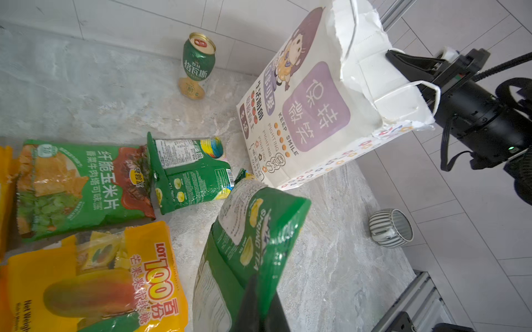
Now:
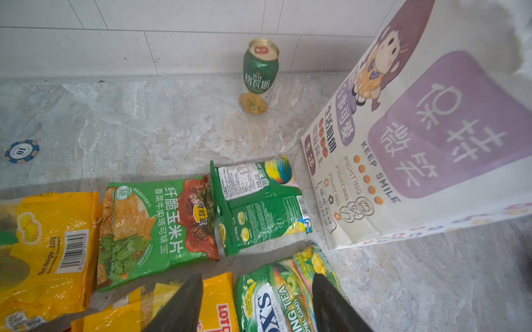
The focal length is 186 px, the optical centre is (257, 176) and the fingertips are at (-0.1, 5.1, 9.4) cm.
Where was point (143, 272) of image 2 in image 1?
[74, 225]
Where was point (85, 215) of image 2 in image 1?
out of view
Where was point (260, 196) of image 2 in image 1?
[195, 166]
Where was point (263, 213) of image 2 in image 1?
[197, 179]
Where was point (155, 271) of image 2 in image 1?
[88, 224]
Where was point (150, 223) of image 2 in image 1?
[81, 182]
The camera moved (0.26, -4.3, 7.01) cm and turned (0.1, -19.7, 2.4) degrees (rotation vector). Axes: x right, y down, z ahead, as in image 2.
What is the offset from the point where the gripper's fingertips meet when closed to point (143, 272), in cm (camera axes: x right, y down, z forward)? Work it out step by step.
Same point in image 1: (74, 225)
Lens distortion: small
Without the rotation = (74, 225) rotated by (-0.1, 19.7, -2.4) degrees = (172, 220)
Disparity in y = 220 - 272 = -52 px
Pixels from centre = 220 - 176 = 44 px
Depth = (focal length * move down - pixels from centre * move ahead) / disparity = (186 * (-4.3) - 44 * 7.01) / (-52) = (-799.8 - 308.44) / (-52) = -1108.24 / (-52) = 21.3 cm
Right of the camera ~ -13.0 cm
Down from the camera ~ 10.2 cm
From the fingertips = (right, down, depth) - fingertips = (-13.0, 10.2, 21.3) - (-0.1, 5.1, 9.4) = (-12.9, 5.1, 11.9) cm
Between the fingers? no
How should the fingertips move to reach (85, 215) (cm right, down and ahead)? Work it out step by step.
Same point in image 1: out of view, so can't triangulate
Depth ~ 22.9 cm
Right of the camera ~ -21.2 cm
Down from the camera ~ 4.5 cm
From the fingertips = (right, down, depth) - fingertips = (-21.2, 4.5, 22.9) - (-0.1, 5.1, 9.4) = (-21.1, -0.6, 13.5) cm
Between the fingers? no
